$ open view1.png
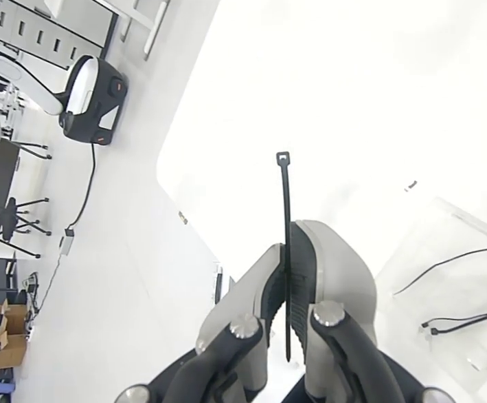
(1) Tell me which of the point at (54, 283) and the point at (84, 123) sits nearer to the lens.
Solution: point at (84, 123)
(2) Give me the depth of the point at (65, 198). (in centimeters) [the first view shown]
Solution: 368
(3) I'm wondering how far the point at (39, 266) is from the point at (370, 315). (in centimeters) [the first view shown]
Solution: 473
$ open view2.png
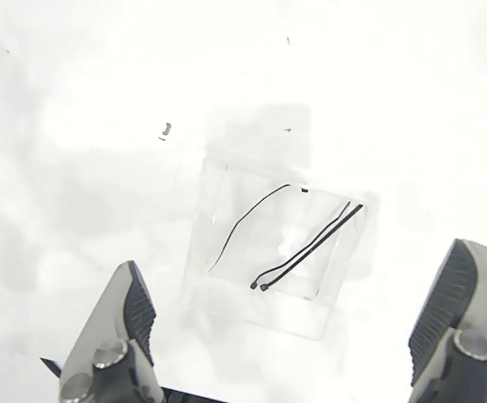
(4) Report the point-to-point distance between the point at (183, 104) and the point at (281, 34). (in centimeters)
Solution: 7
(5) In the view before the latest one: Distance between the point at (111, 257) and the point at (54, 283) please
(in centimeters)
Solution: 149
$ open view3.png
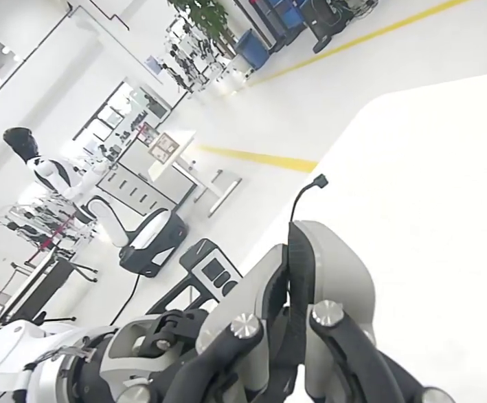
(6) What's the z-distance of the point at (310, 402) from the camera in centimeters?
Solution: 32
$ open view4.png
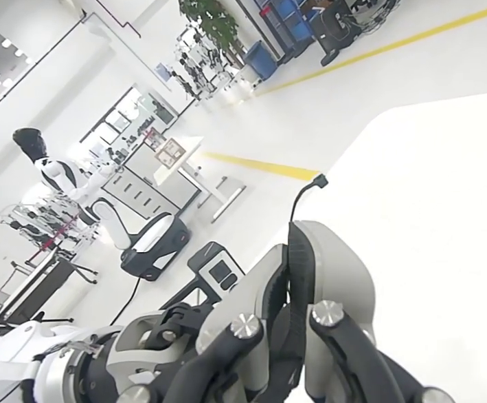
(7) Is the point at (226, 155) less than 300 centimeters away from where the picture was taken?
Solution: no
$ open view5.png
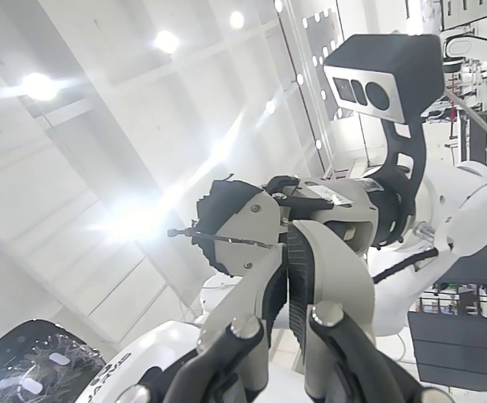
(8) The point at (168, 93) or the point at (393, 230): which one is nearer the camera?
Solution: point at (393, 230)
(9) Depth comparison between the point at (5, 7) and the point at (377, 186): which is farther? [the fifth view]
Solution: point at (5, 7)
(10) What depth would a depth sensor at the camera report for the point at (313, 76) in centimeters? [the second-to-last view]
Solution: 363
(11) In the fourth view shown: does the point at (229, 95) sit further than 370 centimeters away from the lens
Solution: yes
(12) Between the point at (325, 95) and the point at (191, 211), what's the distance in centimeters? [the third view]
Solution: 174
